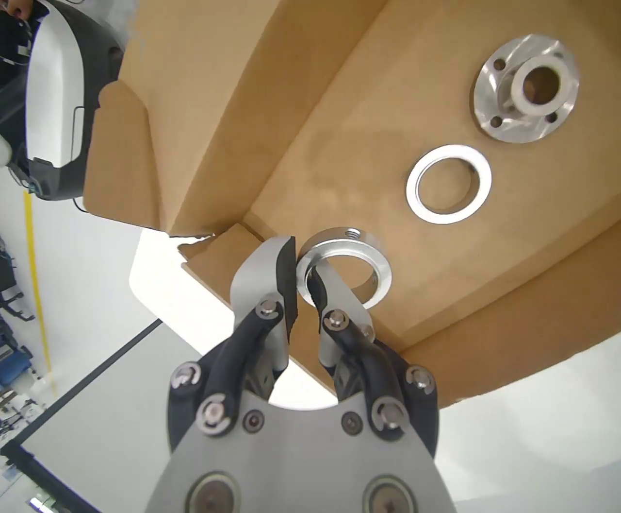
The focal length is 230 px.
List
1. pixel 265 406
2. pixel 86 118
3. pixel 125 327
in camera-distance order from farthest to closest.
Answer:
pixel 125 327
pixel 86 118
pixel 265 406

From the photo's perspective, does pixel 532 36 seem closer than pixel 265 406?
No

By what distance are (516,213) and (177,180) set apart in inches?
9.19

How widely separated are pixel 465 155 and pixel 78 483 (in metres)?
0.67

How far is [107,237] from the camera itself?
1.48 meters

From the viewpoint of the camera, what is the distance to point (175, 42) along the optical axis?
0.22 metres

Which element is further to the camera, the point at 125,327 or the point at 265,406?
the point at 125,327

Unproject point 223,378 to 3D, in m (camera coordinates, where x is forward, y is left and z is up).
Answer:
(0.065, 0.023, -0.034)

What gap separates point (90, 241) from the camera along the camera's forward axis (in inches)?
61.41

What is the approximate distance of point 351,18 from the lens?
120 millimetres

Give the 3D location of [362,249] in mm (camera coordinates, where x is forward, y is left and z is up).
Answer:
(114, -30, 5)

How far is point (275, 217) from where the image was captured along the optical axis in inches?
8.16

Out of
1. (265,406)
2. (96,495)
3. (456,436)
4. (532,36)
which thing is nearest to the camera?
(265,406)

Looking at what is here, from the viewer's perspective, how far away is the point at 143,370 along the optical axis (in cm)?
49.0

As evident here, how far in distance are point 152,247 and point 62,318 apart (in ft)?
10.47

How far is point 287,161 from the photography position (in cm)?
18.3

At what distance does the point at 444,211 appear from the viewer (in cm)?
15.7

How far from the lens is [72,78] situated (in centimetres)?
68.5

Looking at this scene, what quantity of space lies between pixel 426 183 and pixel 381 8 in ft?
0.36

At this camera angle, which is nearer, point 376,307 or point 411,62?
point 411,62

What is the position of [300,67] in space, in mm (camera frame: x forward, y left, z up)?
(127, 1, 109)

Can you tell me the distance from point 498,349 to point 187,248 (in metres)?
0.24

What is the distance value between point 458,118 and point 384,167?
5.1 centimetres
